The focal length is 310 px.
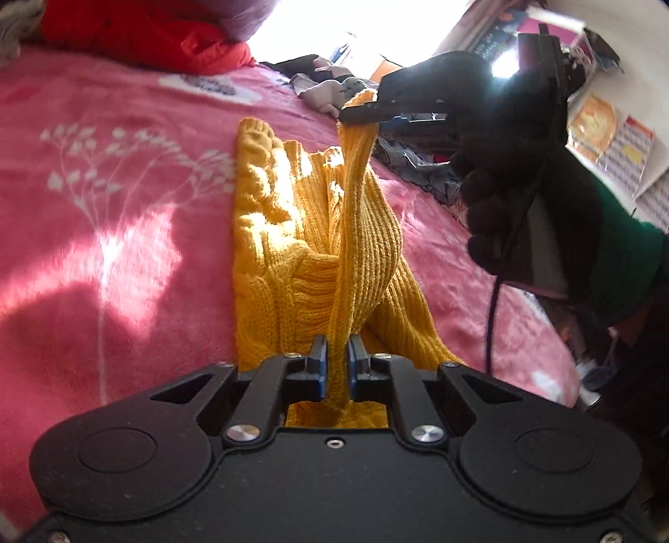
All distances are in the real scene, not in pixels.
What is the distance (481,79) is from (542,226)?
0.287 feet

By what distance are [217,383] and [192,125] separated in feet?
1.091

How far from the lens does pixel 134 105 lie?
0.871ft

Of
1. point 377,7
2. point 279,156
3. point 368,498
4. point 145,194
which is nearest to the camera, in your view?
point 368,498

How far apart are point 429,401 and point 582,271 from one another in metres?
0.134

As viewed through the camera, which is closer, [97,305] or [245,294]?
[97,305]

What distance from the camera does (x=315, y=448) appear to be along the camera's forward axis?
57 millimetres

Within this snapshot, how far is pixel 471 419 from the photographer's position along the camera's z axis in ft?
0.213

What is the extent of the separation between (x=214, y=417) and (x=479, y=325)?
0.386m

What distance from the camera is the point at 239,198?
0.253 meters

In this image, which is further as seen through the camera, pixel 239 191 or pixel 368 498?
pixel 239 191

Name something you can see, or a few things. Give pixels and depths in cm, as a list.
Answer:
- pink flowered blanket (105,251): 15.2 cm
- yellow knitted sweater (289,234): 23.4 cm

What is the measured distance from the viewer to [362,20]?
8.731 feet

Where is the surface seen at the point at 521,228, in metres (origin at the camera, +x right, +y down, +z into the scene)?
(0.103, -0.023, 0.151)

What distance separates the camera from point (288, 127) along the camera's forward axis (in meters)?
0.472

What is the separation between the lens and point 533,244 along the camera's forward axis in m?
0.149

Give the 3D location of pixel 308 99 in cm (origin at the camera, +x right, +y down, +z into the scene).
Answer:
(-6.8, -42.5, 69.2)

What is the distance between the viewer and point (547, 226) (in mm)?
142
